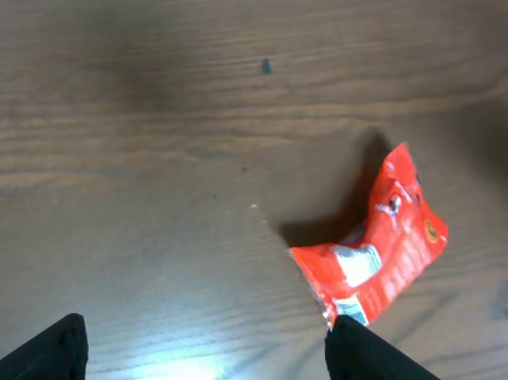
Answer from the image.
1. The packet at <373, 250> — how far ahead of the fingertips along the approach axis?
[A] 86 mm
[B] 187 mm
B
2. Tell me the sideways offset of the packet at <373, 250> relative to the end effector.
[A] 140 mm left
[B] 140 mm right
B
